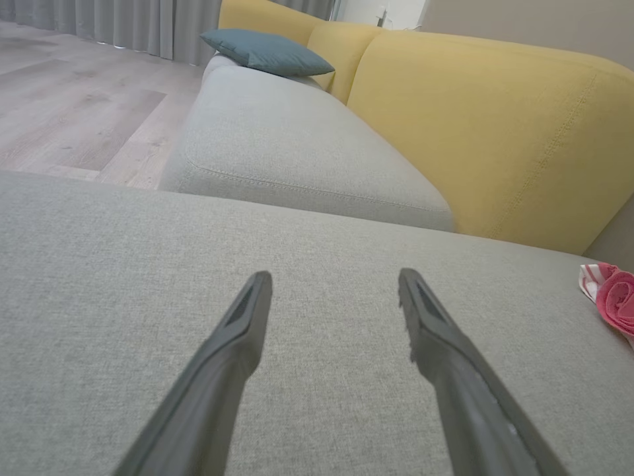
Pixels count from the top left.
[request] Report the depth value at the yellow sofa backrest at pixel (492,125). Measure in millimetres.
[reply] 657 millimetres
[request] Which is further off, the blue pillow at pixel (266,51) or pixel (387,98)?
[reply] the blue pillow at pixel (266,51)
[request] What is the true 3D distance from pixel (335,34) to the yellow sofa backrest at pixel (492,125)? Measure in millimetres.
[reply] 1509 millimetres
[request] Depth estimate for pixel (111,320), please. Measure in millimetres.
[reply] 185 millimetres
[request] Straight-line distance, pixel (104,305) to the blue pillow at pixel (266,51)? Measure in millimetres.
[reply] 1549 millimetres
